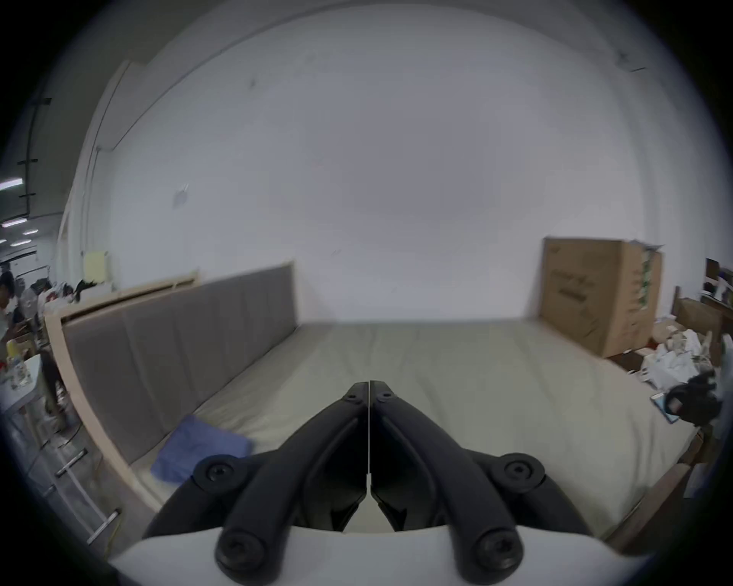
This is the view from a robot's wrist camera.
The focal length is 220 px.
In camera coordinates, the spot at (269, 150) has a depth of 109.9cm.
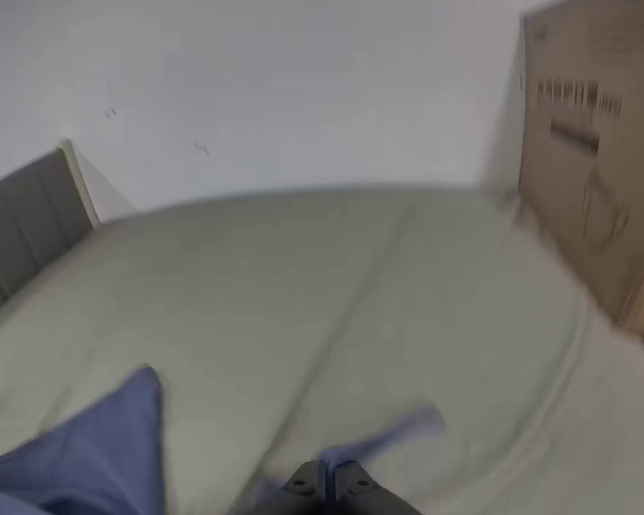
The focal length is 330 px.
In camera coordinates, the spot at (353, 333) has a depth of 39.3cm.
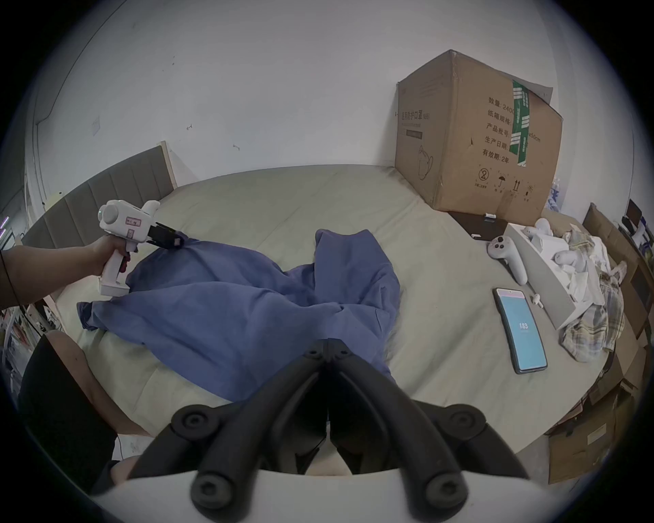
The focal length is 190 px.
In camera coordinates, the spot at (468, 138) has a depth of 36.7cm.
